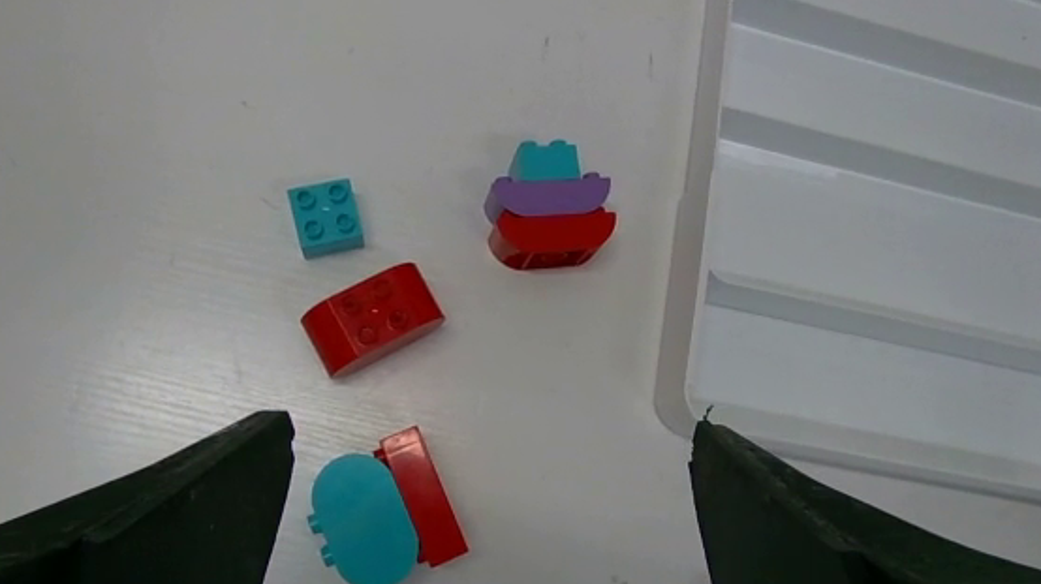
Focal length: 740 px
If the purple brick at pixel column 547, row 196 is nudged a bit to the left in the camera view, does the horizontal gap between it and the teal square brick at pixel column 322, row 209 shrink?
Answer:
yes
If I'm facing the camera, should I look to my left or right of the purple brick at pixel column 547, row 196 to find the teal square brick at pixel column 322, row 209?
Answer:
right
